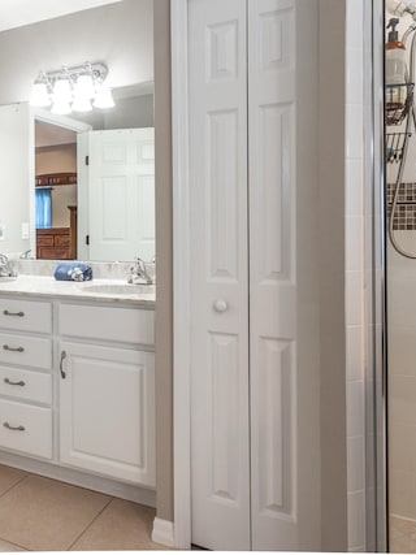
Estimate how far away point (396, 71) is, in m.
1.268
